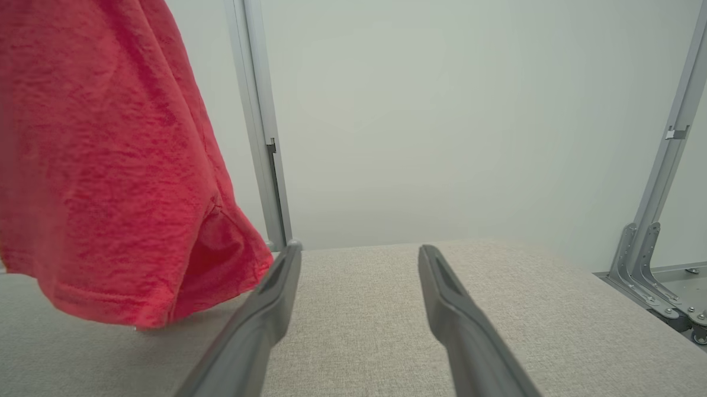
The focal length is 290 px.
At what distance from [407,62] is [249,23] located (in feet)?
1.085

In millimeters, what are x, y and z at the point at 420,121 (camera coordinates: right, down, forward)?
(154, -174, 687)

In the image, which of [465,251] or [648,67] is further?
[648,67]

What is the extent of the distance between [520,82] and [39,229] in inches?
31.43

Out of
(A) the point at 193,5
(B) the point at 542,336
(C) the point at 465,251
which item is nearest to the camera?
(B) the point at 542,336

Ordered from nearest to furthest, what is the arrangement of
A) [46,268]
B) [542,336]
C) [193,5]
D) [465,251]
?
[46,268], [542,336], [465,251], [193,5]

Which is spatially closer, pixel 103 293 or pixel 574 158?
pixel 103 293

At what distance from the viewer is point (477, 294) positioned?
31.0 cm

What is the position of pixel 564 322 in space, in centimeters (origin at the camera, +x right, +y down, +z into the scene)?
(20.3, 11.9, 26.5)

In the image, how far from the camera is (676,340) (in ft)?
0.816

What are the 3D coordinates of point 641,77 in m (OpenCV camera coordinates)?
(0.658, -0.278, 0.664)

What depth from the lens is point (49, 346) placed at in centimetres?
25.1

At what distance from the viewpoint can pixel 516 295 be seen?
30.8cm

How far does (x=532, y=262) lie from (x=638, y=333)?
0.452 feet

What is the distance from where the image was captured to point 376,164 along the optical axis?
0.715m

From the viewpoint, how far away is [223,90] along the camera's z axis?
651 mm

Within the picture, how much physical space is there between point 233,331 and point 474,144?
2.396 feet

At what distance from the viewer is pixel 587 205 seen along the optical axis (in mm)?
761

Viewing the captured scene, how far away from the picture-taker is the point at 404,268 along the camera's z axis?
0.374 metres

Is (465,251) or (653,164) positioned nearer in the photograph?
(465,251)

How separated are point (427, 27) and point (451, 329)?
2.261ft

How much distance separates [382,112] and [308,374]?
57.7 centimetres

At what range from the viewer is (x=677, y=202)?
29.25 inches
